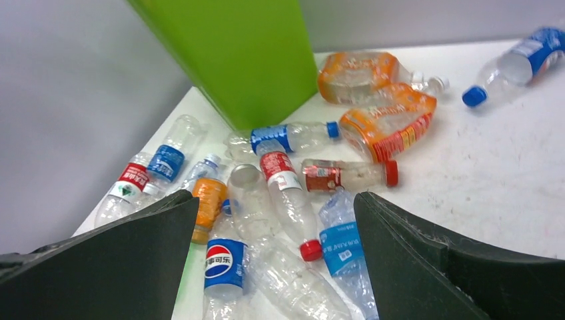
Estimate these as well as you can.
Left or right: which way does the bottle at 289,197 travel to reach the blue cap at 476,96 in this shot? right
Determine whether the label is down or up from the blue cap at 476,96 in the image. down
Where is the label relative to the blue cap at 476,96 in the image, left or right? left
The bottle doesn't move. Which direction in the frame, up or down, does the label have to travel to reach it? up
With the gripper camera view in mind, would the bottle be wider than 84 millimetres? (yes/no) No
